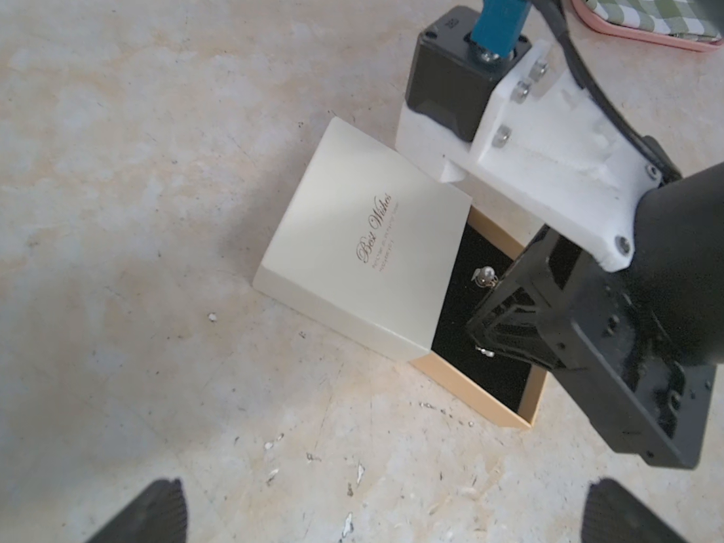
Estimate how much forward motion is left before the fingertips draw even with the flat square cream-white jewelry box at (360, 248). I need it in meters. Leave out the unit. 0.129
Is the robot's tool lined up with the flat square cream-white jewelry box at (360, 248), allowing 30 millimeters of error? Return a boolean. true
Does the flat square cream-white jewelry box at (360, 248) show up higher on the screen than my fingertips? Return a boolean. true
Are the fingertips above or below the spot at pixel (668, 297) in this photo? below
